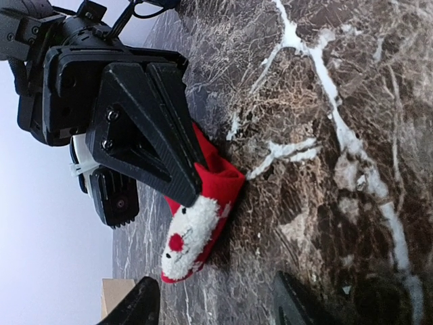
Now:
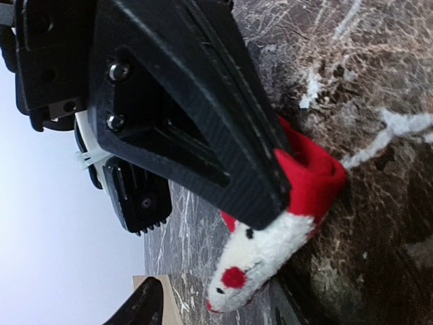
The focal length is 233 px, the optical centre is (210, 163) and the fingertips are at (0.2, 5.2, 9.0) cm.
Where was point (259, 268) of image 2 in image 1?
[190, 234]
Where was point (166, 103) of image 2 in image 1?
[139, 135]
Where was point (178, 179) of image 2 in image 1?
[144, 179]
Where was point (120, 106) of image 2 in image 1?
[111, 135]
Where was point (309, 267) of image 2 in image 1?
[229, 248]
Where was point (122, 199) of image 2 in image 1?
[104, 199]
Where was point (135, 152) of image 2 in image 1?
[119, 163]
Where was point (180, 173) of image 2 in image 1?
[145, 176]
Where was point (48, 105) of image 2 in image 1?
[60, 130]
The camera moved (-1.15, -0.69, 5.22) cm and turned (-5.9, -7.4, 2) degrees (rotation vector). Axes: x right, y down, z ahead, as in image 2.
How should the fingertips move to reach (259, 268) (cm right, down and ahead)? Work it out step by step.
In image 1: (190, 234)
Lens distortion: noticeable, but triangulation still works here
Corrected for the turn = (190, 234) rotated by (5.9, 7.4, -2) degrees = (222, 208)
Shift in y = 208 - 268 = -60 px
Pixels from centre = 208 - 163 = 45 px
Depth = (focal length * move down - pixels from centre * move ahead) / shift = (233 * (-0.69) - 45 * 5.22) / (-60) = (-160.77 - 234.9) / (-60) = -395.67 / (-60) = 6.6 cm
Right of the camera ≈ 1.5 cm
Down from the camera ≈ 3.2 cm
Offset = (right, down, depth) - fingertips = (1.5, 3.2, 6.6) - (0.2, 5.2, 9.0) = (1.3, -2.0, -2.4) cm
If I closed now, would that point be between the fingertips? no
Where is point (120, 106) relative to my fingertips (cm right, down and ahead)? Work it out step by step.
In image 1: (111, 135)
Lens distortion: too large to triangulate
Depth ≈ 7.4 cm
Right of the camera ≈ -3.1 cm
Down from the camera ≈ -1.9 cm
Offset = (right, down, depth) - fingertips = (-3.1, -1.9, 7.4) - (0.2, 5.2, 9.0) = (-3.3, -7.1, -1.6) cm
If I closed now, would that point be between the fingertips? no
